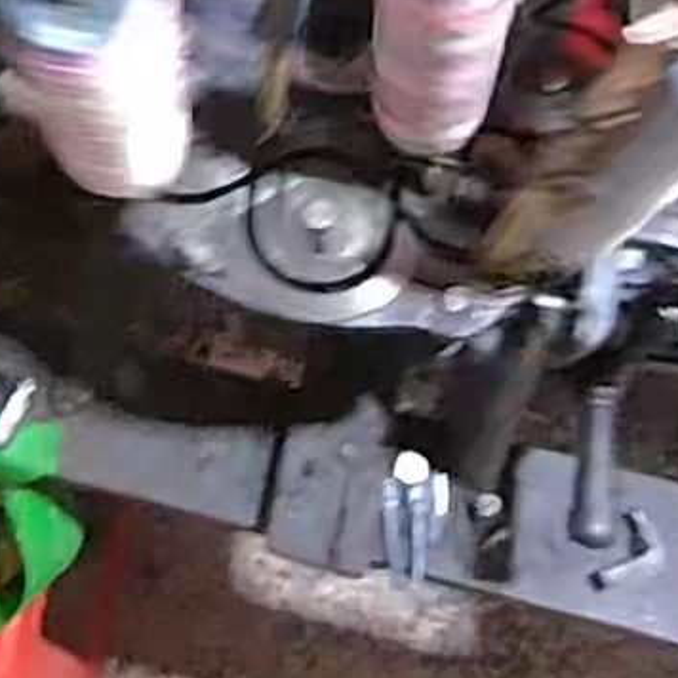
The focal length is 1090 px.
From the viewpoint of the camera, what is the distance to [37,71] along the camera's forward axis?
383 millimetres

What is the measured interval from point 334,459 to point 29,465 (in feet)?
0.647

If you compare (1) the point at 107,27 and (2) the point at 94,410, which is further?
(2) the point at 94,410

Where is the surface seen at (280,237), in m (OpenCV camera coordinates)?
(-0.029, -0.051, 0.538)

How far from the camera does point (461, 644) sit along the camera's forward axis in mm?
1333

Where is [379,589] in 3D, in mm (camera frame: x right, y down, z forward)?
(41, 289, 1335)

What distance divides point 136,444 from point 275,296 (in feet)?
0.733

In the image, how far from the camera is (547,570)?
0.702 m

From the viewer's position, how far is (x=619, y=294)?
54.9 cm

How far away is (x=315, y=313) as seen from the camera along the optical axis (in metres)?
0.535

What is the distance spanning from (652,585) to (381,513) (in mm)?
165

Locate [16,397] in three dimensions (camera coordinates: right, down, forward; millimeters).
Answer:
(-208, 38, 685)

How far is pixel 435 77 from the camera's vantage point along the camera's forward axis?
0.459m

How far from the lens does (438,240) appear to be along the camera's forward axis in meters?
0.544

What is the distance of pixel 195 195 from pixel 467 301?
14.3 cm

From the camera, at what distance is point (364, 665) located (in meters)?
1.315

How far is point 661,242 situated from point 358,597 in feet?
2.852

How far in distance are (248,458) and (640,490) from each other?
0.804ft

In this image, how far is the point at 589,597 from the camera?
0.703 m
